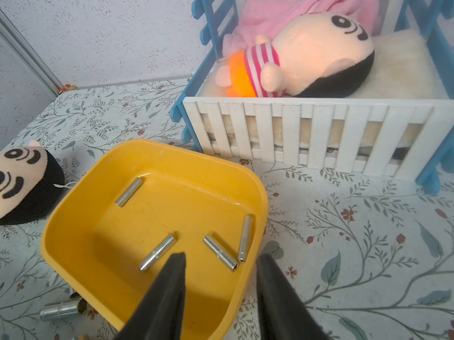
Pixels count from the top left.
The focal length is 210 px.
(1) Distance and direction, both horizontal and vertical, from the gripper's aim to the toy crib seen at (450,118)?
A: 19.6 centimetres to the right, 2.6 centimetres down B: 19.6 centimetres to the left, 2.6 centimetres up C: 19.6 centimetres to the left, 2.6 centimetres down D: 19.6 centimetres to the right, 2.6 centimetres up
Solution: D
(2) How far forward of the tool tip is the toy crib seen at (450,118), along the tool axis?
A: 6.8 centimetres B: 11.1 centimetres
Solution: B
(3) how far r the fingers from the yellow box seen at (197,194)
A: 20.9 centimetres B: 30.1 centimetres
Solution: A
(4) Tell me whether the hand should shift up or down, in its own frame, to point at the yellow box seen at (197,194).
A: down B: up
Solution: A
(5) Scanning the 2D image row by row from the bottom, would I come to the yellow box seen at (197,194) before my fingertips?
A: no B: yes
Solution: A
